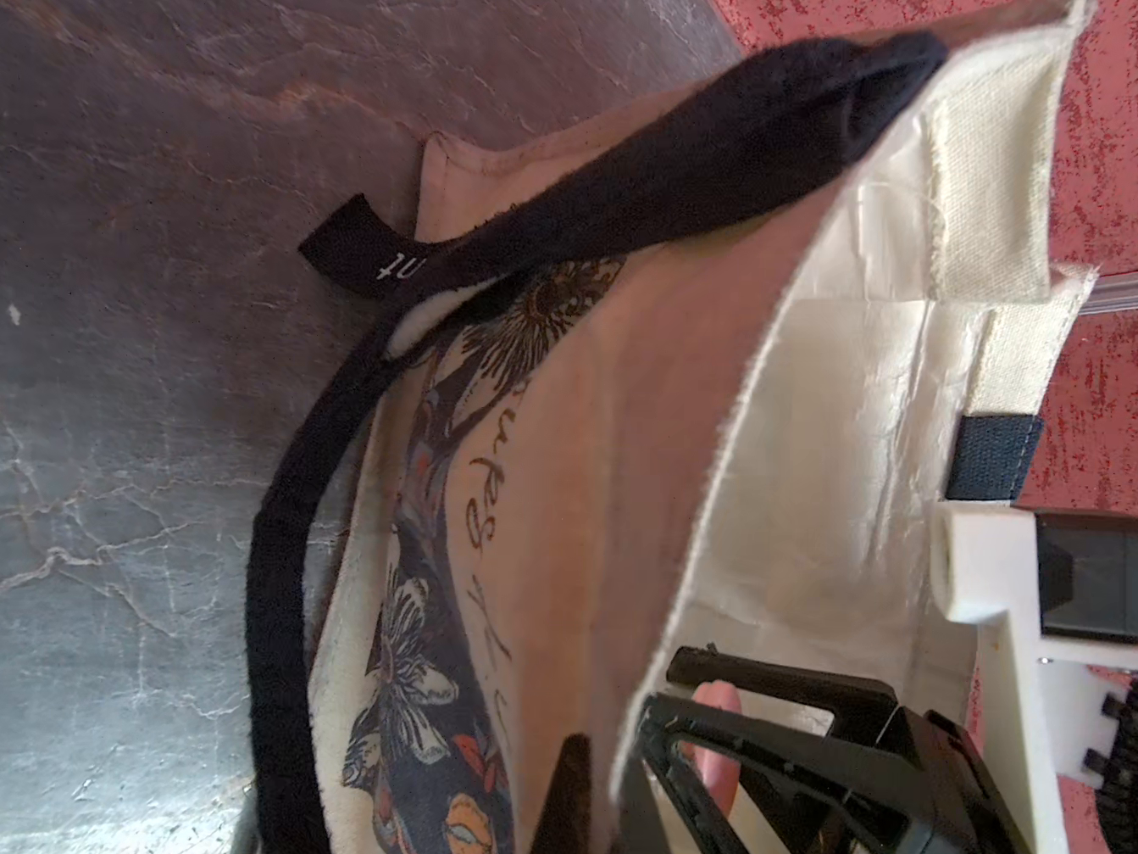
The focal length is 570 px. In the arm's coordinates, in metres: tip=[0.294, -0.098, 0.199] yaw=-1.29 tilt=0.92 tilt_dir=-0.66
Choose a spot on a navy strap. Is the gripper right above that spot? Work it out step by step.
Navy strap: pixel (282, 549)
Where the gripper would land: (529, 723)
Offset right in the image ≈ 0.009 m (as if seen from straight overhead; perspective puts the point's pixel left of the landing spot)
Offset up in the image ≈ 0.011 m
Image right, in the arm's axes = (cos(yaw), sin(yaw)) = (cos(-1.29), sin(-1.29)) = (0.277, -0.961)
Image up, in the arm's axes = (-sin(yaw), cos(yaw)) = (0.961, 0.277)
Move = offset right * image right + offset up * image up = 0.009 * (0.277, -0.961) + 0.011 * (0.961, 0.277) = (0.013, -0.006) m
New position = tip + move = (0.294, -0.098) + (0.013, -0.006) = (0.307, -0.104) m
Distance to move = sqrt(0.013^2 + (-0.006)^2) = 0.014 m
Lined up (within 0.02 m)? 0.014 < 0.02, so yes
